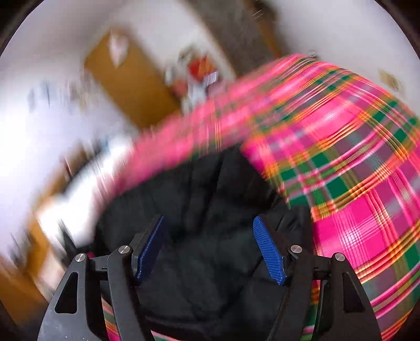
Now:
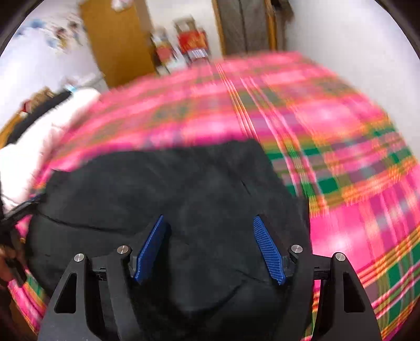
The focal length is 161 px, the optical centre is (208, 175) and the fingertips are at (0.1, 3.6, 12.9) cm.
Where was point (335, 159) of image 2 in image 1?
[340, 157]
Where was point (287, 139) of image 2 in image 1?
[296, 154]
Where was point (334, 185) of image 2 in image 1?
[341, 184]
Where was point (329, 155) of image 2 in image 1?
[334, 156]
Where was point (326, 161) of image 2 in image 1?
[332, 162]
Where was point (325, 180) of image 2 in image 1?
[332, 181]
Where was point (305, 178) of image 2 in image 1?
[314, 185]
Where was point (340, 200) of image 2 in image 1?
[347, 196]
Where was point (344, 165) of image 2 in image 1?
[350, 160]
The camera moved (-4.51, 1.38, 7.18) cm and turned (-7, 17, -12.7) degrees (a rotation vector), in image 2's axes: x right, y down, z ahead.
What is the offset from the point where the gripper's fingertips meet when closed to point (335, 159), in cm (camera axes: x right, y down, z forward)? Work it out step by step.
In image 1: (340, 157)
Lens distortion: significant, but it mostly cancels in the depth
With the camera's turn undone = (340, 157) rotated by (7, -17, 12.7) degrees = (278, 162)
Parallax in x = 278 - 335 = -57 px
Pixels from centre = 278 - 208 = 70 px
Depth = (focal length × move right - pixels from centre × move ahead) / parallax = (161 × (-4.51) - 70 × 7.18) / (-57) = (-726.11 - 502.6) / (-57) = -1228.71 / (-57) = 21.6 cm
Right of the camera ≈ 22.4 cm
Down from the camera ≈ -2.7 cm
From the fingertips = (right, down, depth) - fingertips = (22.4, -2.7, 21.6) - (0.1, 3.6, 12.9) = (22.3, -6.3, 8.7) cm
Would closing now pinch that exact spot? no
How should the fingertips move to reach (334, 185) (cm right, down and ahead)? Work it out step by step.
In image 1: (341, 184)
Lens distortion: significant, but it mostly cancels in the depth
With the camera's turn undone = (341, 184) rotated by (7, -17, 12.7) degrees = (272, 184)
Parallax in x = 272 - 334 = -62 px
Pixels from centre = 272 - 208 = 64 px
Depth = (focal length × move right - pixels from centre × move ahead) / parallax = (161 × (-4.51) - 64 × 7.18) / (-62) = (-726.11 - 459.52) / (-62) = -1185.63 / (-62) = 19.1 cm
Right of the camera ≈ 19.4 cm
Down from the camera ≈ 1.5 cm
From the fingertips = (right, down, depth) - fingertips = (19.4, 1.5, 19.1) - (0.1, 3.6, 12.9) = (19.3, -2.1, 6.2) cm
Would closing now pinch that exact spot? no
